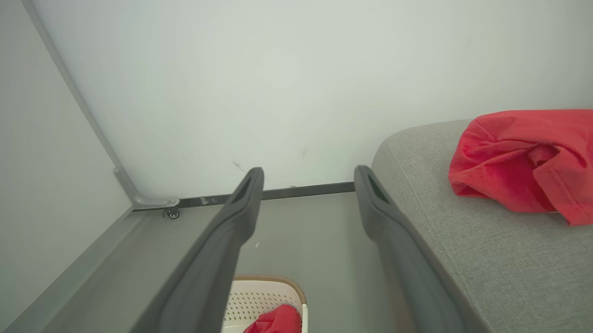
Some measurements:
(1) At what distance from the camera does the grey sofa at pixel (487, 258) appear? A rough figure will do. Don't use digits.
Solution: Twenty-three centimetres.
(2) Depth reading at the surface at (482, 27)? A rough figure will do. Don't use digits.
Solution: Fifty-seven centimetres.
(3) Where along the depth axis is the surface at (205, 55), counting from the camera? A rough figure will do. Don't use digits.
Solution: Sixty-seven centimetres.
